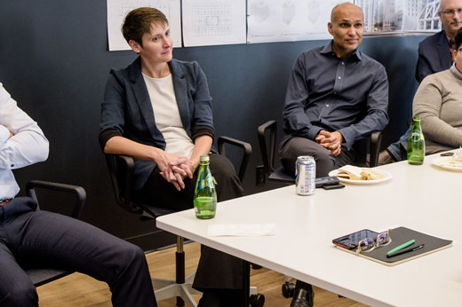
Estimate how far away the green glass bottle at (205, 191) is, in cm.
210.0
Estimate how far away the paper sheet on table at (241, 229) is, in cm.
197.6
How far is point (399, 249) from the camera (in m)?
1.793
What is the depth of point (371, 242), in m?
1.828
